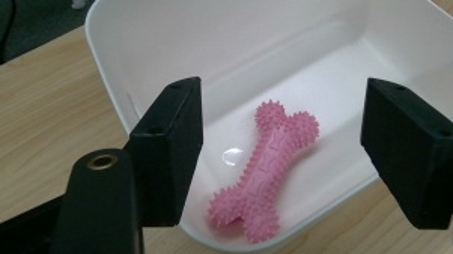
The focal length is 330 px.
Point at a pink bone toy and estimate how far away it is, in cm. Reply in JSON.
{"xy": [265, 169], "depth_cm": 26.0}
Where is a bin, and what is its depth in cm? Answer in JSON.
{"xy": [158, 2], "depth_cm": 23.1}
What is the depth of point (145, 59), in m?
0.255
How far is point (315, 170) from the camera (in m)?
0.287
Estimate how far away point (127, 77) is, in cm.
23.7
